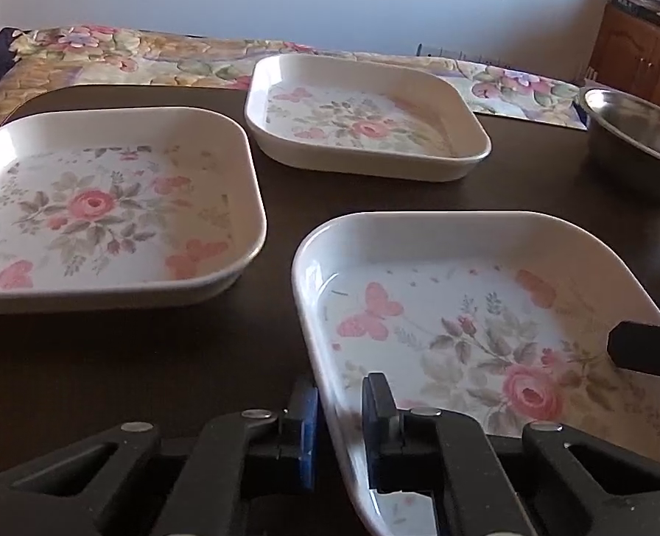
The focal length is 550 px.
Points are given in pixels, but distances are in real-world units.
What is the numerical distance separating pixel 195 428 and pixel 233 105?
0.252 m

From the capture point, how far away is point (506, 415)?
0.171 metres

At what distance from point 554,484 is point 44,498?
0.254 ft

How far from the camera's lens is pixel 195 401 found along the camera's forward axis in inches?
7.02

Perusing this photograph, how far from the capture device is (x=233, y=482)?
7.6 centimetres

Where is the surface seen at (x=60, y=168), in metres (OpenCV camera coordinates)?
(-0.146, -0.053, 0.269)

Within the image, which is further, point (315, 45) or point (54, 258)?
point (315, 45)

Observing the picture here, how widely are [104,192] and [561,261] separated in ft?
0.723

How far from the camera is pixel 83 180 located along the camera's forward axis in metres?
0.264

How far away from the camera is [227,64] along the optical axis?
1.159 metres

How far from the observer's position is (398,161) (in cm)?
29.5

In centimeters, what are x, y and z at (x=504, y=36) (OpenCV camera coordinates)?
(70.2, -93.9, 200.4)

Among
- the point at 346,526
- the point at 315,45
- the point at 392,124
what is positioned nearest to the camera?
the point at 346,526

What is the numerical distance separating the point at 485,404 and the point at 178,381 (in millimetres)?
105

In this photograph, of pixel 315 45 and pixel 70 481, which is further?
pixel 315 45

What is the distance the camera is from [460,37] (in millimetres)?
2004

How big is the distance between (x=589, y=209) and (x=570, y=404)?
0.620 feet

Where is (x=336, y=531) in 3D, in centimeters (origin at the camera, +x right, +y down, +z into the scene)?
(0.1, 7.6, 14.6)

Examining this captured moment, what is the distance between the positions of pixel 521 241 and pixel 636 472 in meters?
0.164

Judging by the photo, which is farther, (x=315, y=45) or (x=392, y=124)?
(x=315, y=45)

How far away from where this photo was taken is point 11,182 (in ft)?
0.833

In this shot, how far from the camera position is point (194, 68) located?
1.125 meters

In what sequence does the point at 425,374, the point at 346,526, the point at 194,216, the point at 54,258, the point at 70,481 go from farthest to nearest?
the point at 194,216
the point at 54,258
the point at 425,374
the point at 346,526
the point at 70,481
